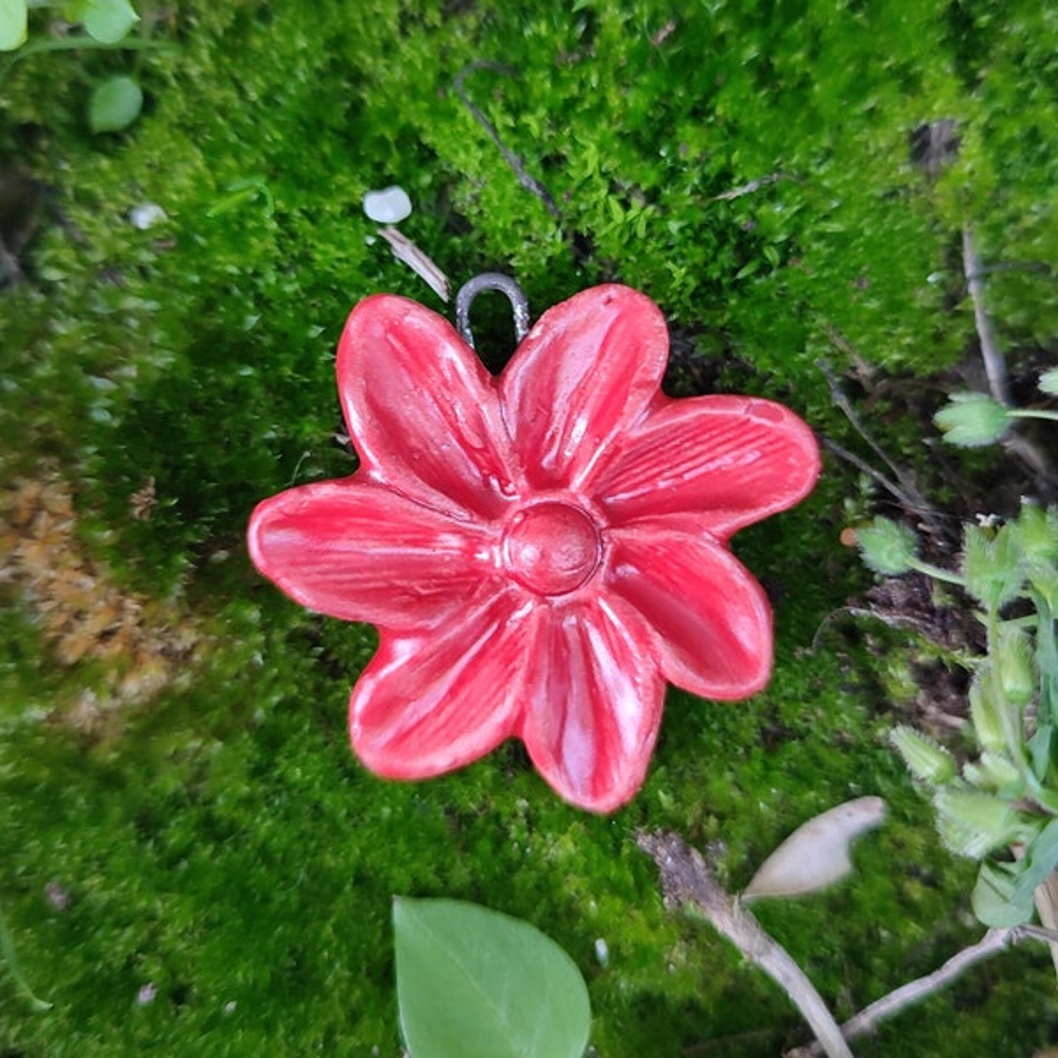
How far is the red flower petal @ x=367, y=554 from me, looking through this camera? Its depth is about 12.8 cm.
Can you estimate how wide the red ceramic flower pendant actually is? Maybe 4.4 cm.
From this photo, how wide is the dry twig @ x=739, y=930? 0.3 cm or so.
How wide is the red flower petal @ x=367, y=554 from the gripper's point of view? My estimate is 1.0 cm.
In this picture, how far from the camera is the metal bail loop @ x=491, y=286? Its depth is about 13.4 cm.
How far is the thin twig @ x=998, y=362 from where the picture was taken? The thin twig @ x=998, y=362 sits about 13.7 cm away.
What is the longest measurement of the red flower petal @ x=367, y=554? Around 1.9 cm long.
